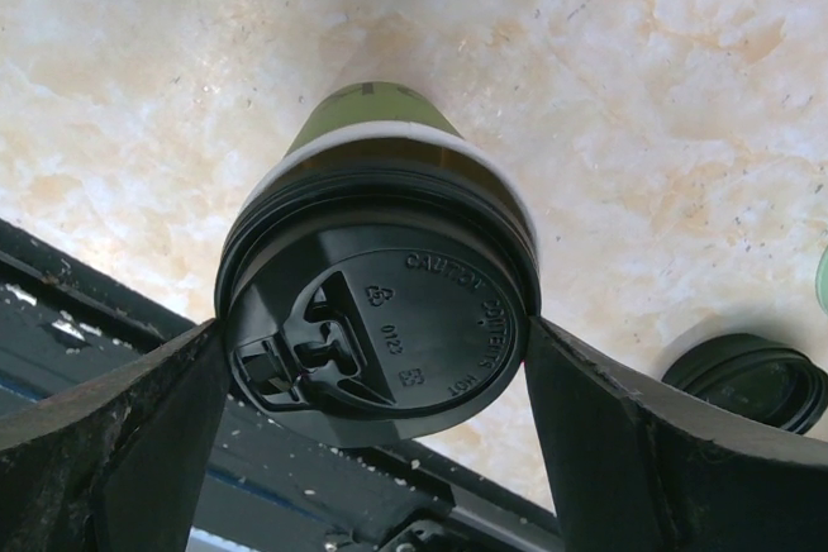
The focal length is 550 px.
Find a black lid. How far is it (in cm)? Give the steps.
Position in the image: (751, 375)
Edges: (686, 352), (827, 405)
Span in pixels = √((827 − 686)² + (405 − 352)²) = 151 px
Actual span ≈ 8.6 cm
Distance from the camera = focal length × actual span / span in pixels = 550 × 8.6 / 151 = 31.3 cm
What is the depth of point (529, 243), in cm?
14.5
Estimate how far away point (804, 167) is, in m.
0.267
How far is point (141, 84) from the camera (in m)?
0.230
